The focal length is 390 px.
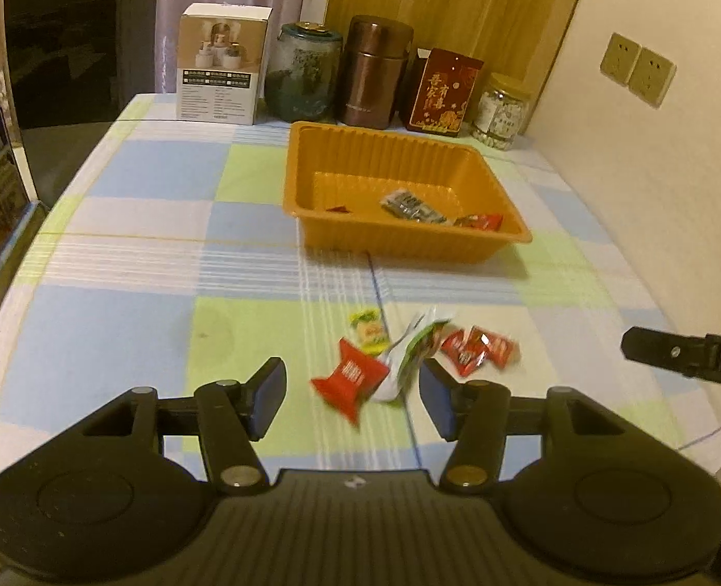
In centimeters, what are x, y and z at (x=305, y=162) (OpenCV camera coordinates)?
(-7.4, -17.3, 49.0)

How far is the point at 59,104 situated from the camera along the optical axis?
0.588 metres

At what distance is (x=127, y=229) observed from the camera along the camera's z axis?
14.26 inches

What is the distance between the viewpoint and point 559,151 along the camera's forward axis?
70.4 centimetres

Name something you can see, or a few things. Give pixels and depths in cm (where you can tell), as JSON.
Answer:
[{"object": "small jar", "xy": [501, 110], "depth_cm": 64.9}, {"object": "dark chair", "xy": [76, 64], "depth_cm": 53.5}, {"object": "yellow-green candy", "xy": [368, 330], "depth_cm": 34.1}, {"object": "grey packet", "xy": [409, 203], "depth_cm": 46.3}, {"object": "brown canister", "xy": [375, 72], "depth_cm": 56.1}, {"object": "glass jar", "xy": [303, 74]}]

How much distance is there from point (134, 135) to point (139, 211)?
0.661 ft

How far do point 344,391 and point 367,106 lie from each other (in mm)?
511

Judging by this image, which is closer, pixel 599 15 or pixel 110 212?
pixel 110 212

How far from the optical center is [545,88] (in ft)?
2.336

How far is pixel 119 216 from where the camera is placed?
37.1 centimetres

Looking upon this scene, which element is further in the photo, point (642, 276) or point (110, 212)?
point (642, 276)

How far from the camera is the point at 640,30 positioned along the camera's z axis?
423 mm

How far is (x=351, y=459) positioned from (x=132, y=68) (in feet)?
2.807

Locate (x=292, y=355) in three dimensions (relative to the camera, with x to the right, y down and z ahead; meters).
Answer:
(-0.057, 0.053, 0.318)

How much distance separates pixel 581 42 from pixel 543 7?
0.107 meters

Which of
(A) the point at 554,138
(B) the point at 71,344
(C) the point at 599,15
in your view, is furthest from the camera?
(A) the point at 554,138

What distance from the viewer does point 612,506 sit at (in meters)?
0.046

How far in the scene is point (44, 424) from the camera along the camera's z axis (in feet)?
0.690
